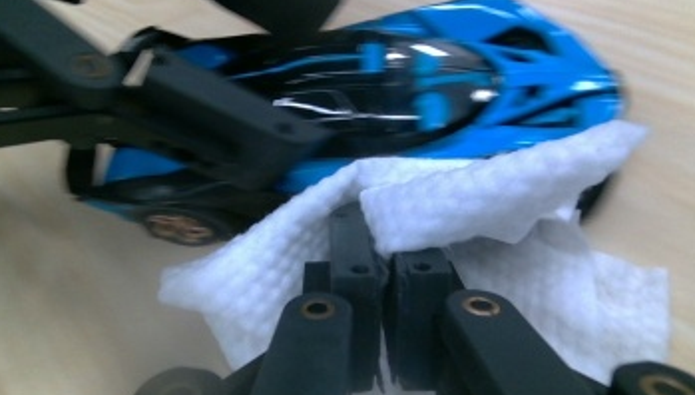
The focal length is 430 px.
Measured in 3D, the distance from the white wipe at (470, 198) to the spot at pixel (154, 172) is 8.1cm.
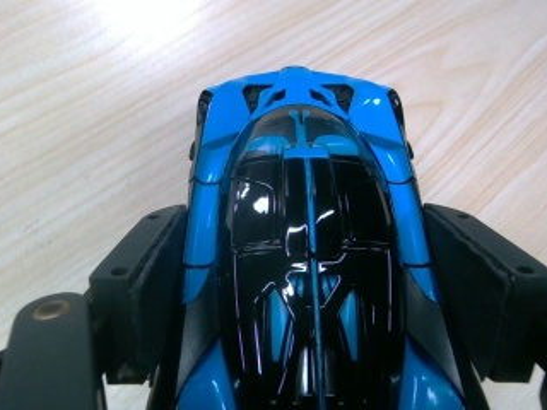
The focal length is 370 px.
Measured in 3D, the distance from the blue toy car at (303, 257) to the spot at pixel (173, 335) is 3.1cm.
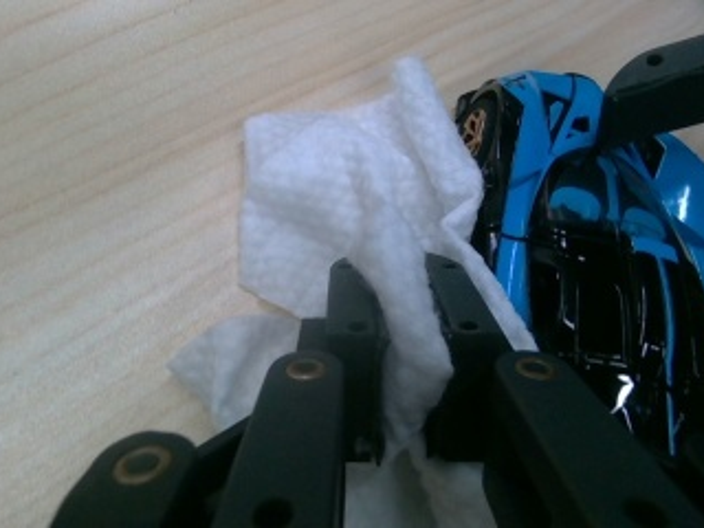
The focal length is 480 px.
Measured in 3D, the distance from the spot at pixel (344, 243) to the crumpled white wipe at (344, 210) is 0.7cm.
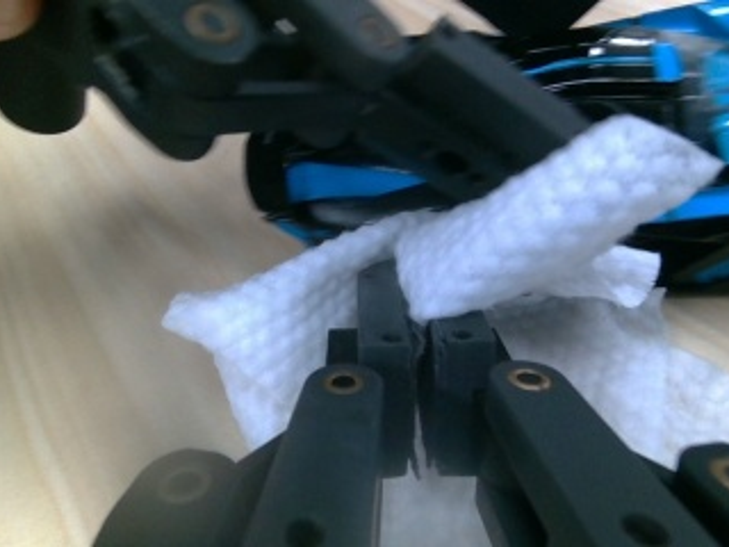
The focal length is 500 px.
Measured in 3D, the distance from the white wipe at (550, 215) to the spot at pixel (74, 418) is 12.8cm.
